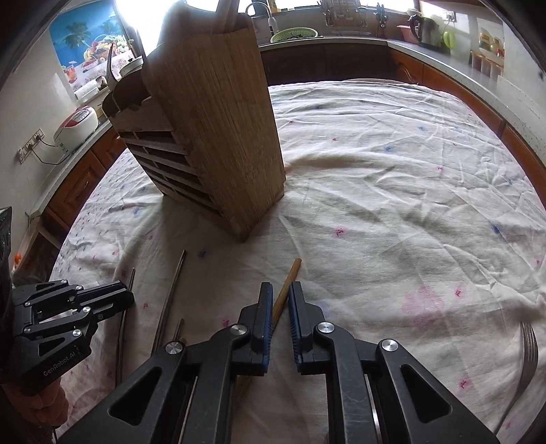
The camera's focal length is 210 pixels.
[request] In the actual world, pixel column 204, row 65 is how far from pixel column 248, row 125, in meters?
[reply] 0.047 m
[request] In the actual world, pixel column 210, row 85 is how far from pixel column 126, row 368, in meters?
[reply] 0.202 m
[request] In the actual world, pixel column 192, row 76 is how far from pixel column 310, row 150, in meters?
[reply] 0.150 m
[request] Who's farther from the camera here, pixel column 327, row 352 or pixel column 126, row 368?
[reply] Pixel column 126, row 368
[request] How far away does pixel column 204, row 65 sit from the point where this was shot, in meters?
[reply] 0.069 m
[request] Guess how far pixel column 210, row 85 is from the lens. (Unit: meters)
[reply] 0.078 m
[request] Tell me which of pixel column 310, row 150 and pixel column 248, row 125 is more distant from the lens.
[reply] Pixel column 310, row 150
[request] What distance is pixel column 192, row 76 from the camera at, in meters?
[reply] 0.068 m
